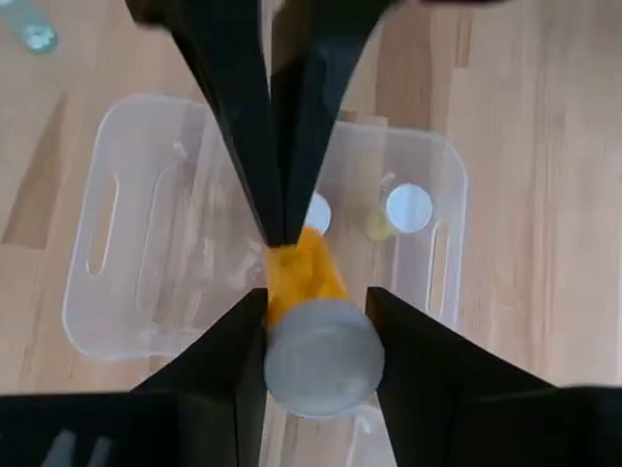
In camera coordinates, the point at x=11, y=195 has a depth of 11 in.
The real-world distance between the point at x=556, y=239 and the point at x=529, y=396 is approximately 12 in.
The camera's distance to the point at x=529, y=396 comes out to 2 in.
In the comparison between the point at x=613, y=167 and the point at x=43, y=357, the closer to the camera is the point at x=43, y=357.
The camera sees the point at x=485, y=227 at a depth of 12 in.
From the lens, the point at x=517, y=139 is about 12 in away.
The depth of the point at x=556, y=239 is 12 in.
